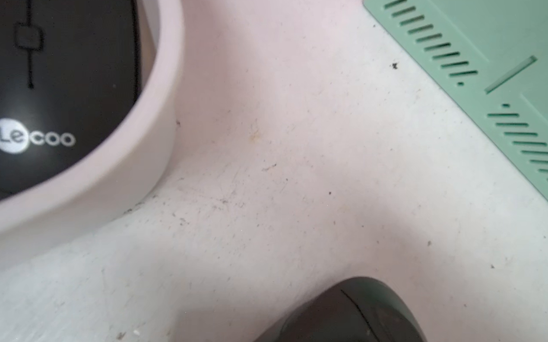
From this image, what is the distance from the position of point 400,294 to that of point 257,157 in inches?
3.59

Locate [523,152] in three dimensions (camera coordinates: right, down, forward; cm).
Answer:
(13.4, -0.8, 16.1)

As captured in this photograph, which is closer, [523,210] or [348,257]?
[348,257]

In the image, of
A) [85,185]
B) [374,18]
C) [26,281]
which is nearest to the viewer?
[85,185]

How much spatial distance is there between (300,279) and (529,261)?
125 mm

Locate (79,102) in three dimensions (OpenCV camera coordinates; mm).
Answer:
(-61, -19, 91)

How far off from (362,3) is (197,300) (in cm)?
17.9

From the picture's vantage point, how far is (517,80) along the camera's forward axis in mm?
146

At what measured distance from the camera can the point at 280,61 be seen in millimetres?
161

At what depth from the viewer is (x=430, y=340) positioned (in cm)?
12.9

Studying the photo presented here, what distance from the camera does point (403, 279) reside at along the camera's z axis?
13.6 cm

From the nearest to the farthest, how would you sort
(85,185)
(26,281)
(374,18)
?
(85,185) < (26,281) < (374,18)

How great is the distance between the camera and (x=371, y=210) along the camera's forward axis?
0.14 m

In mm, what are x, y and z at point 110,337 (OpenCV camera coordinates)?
(-64, 61, 106)

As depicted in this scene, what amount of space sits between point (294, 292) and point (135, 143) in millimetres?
90

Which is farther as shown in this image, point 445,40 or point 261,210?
point 445,40

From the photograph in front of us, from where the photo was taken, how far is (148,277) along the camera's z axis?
0.12 meters

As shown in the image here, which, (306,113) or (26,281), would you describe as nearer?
(26,281)

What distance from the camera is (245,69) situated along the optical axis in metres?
0.16

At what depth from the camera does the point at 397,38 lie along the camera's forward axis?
0.18 metres

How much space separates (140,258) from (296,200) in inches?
2.84

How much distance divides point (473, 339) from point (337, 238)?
0.08 meters

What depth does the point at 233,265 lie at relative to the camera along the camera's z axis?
123 mm
